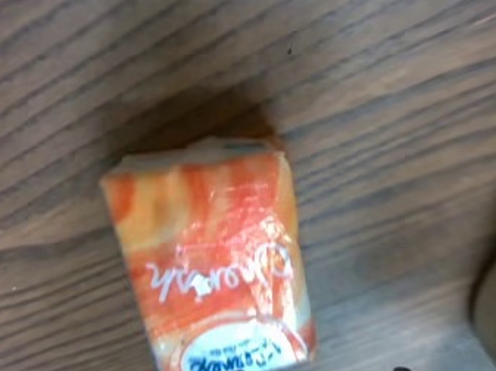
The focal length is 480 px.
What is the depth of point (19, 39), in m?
0.136
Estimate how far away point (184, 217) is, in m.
0.134
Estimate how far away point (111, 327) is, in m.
0.176
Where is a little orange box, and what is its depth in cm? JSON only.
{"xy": [215, 262], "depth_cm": 13.9}
